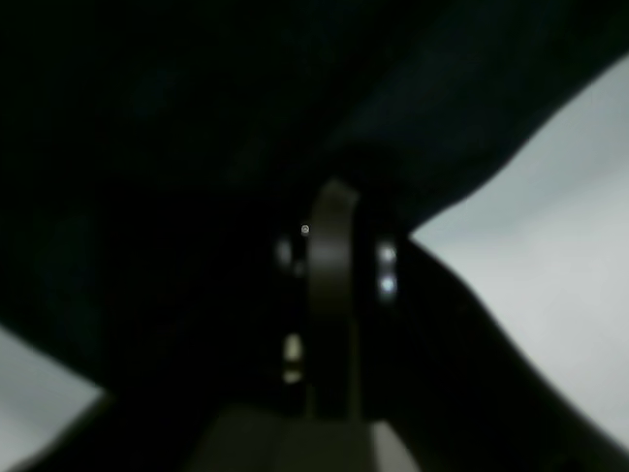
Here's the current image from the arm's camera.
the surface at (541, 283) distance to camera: 0.121 m
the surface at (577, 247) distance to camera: 0.121 m
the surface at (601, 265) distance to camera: 0.122 m
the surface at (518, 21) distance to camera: 0.108 m
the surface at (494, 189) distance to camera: 0.116 m
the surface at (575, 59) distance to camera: 0.110 m
